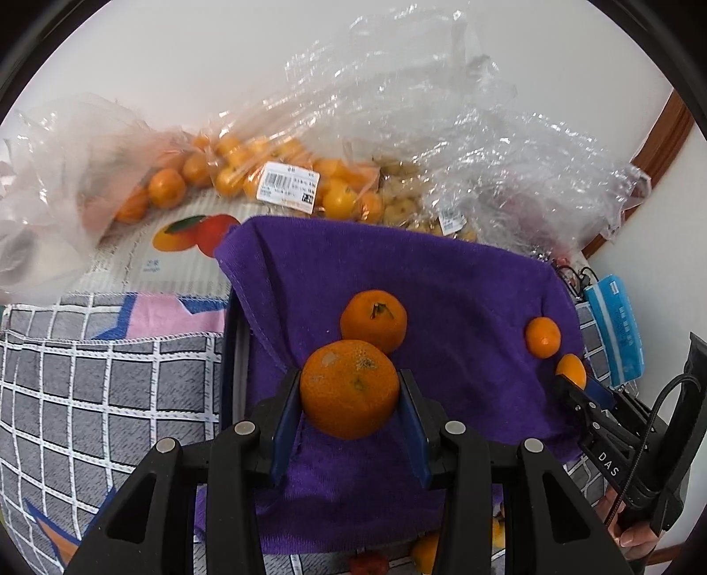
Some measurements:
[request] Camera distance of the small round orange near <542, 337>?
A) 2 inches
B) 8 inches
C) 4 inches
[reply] B
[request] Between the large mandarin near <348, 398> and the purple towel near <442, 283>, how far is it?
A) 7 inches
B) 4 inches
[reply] A
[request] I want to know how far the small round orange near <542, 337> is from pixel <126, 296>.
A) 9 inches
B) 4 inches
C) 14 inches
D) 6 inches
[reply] C
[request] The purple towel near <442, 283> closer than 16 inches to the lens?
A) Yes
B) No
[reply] A
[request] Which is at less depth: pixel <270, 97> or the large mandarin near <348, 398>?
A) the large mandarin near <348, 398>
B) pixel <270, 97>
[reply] A
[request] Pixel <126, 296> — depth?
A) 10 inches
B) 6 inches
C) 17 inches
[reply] B
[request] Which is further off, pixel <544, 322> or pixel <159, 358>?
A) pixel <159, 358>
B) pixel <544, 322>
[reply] B
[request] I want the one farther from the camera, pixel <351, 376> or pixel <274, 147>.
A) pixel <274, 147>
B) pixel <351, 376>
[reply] A
